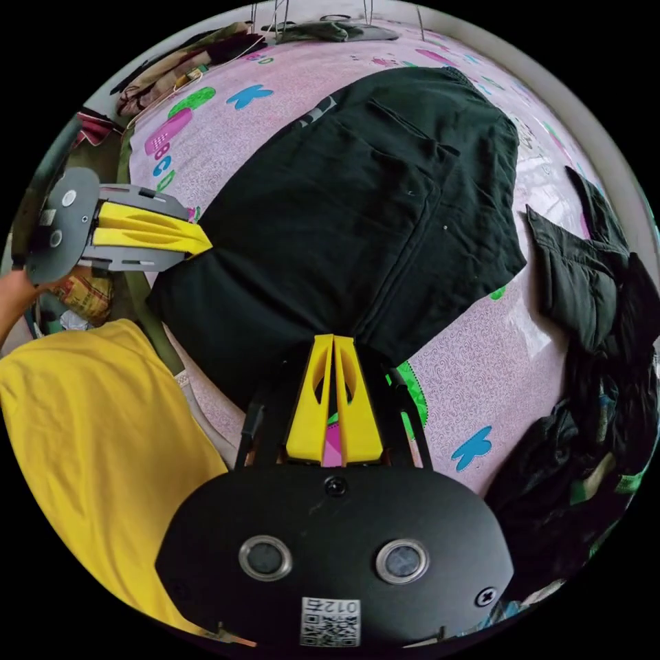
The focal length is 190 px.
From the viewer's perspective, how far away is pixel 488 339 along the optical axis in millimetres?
189

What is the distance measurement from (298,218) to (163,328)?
0.22 metres

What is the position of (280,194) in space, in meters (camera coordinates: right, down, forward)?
(-0.050, -0.138, 0.154)

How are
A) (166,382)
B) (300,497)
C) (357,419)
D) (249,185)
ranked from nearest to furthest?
(300,497)
(357,419)
(249,185)
(166,382)

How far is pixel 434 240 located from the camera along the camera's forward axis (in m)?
0.16

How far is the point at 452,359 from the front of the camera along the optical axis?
0.634 ft

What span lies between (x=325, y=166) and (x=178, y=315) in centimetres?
22.0

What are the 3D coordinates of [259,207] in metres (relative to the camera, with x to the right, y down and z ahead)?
(-0.070, -0.125, 0.155)

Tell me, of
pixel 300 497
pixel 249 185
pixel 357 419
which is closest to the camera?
pixel 300 497

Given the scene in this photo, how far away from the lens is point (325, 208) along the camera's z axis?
15.8cm

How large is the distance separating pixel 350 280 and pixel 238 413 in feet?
0.61

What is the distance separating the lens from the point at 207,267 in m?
0.16

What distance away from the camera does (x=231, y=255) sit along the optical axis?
0.536 feet

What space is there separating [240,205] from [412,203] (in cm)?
16.6

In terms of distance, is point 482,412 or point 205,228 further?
point 482,412

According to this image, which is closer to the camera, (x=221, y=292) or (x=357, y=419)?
(x=357, y=419)

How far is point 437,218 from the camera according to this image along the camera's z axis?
161 mm

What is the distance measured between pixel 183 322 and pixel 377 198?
0.23m

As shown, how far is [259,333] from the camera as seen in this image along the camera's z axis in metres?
0.17

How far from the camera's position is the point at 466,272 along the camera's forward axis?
0.16 m

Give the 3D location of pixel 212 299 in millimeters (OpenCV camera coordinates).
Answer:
(-119, -37, 169)

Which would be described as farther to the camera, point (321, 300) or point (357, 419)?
point (321, 300)

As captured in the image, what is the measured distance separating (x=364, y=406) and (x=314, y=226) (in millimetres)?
158
